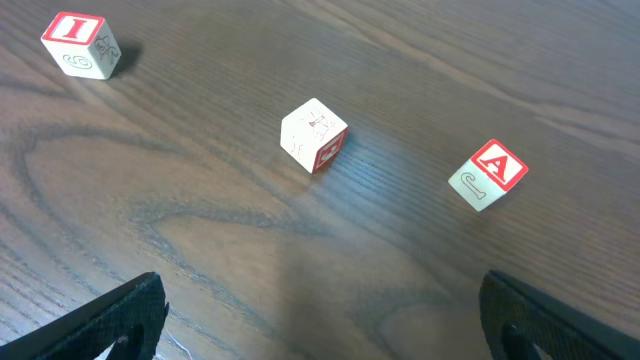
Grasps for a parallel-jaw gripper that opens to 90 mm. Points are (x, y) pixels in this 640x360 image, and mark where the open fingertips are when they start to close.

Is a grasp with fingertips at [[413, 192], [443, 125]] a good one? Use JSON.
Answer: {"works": false, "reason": "misses"}

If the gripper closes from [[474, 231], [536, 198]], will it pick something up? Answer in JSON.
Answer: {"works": false, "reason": "slips"}

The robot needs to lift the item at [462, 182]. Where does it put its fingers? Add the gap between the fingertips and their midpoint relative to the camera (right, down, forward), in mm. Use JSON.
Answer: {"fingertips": [[442, 148], [511, 225]], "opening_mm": 68, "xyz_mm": [108, 5, 221]}

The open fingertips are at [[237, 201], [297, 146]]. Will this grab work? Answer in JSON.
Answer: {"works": false, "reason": "finger_hits_object"}

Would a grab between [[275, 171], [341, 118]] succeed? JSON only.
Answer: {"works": true}

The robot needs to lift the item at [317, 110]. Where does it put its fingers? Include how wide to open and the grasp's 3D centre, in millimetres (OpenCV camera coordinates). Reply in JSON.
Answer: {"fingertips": [[280, 183], [338, 112]], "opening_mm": 73, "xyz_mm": [-4, -23, 220]}

